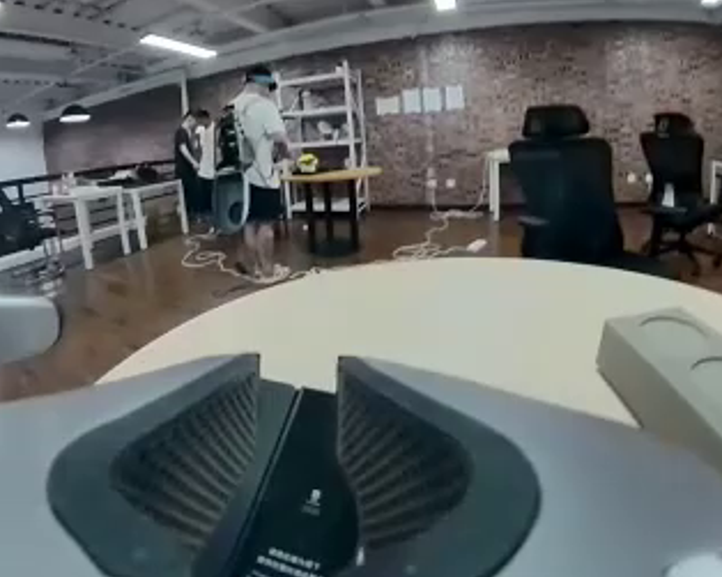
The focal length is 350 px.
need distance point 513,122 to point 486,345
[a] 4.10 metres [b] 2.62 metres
a
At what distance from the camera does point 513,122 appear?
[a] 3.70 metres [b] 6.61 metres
a
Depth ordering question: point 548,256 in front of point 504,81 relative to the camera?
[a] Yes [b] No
a
